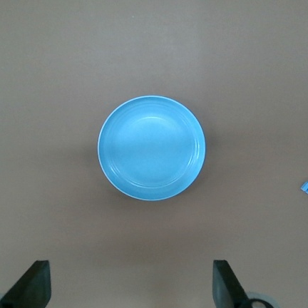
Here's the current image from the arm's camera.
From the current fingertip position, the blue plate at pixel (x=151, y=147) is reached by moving 0.5 inches to the right, 2.3 inches up and 14.4 inches forward.
